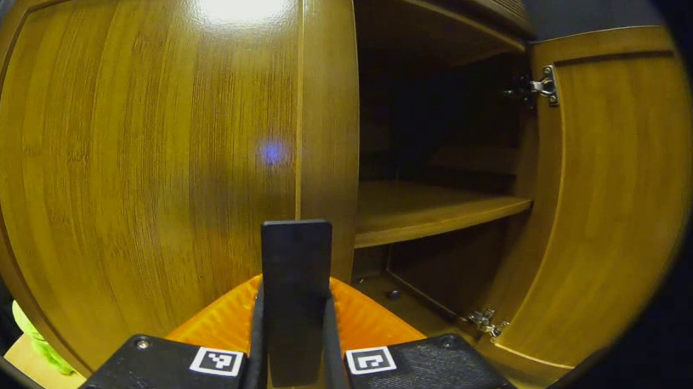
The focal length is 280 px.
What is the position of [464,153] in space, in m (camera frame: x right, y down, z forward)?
(0.187, -0.065, 0.392)

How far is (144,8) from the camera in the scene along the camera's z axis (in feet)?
0.272

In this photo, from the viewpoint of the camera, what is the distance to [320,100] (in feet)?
0.442

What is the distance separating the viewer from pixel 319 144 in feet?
0.457

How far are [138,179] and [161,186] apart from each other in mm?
14

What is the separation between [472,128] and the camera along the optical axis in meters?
0.369

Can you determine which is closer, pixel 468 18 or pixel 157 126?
pixel 157 126

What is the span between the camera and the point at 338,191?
149 millimetres

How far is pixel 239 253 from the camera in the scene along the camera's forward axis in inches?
5.36

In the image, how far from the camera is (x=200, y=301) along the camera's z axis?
0.133m

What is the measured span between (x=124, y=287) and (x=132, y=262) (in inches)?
0.95

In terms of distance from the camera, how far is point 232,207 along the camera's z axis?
0.130 meters

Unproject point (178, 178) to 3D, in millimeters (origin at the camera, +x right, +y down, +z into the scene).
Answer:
(-82, -7, 116)

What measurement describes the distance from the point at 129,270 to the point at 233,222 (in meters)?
0.074

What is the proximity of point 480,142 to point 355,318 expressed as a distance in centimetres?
35.1

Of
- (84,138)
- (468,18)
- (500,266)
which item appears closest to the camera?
(84,138)

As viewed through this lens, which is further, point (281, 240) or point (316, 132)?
point (316, 132)
